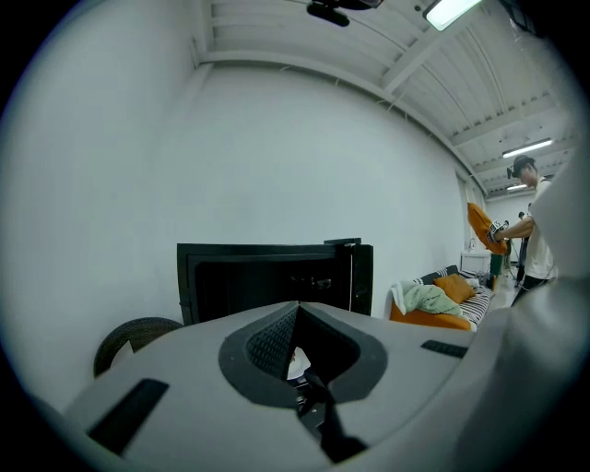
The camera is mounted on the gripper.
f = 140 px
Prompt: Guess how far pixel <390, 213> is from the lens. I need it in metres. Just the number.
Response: 1.049

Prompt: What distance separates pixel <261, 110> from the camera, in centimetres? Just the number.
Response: 80.1

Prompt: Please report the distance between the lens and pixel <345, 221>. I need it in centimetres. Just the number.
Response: 92.4

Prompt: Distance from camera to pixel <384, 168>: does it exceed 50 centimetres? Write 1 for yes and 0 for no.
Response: 1

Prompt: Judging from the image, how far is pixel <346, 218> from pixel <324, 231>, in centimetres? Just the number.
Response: 19.5

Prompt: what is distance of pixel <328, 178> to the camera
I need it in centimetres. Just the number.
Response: 90.5

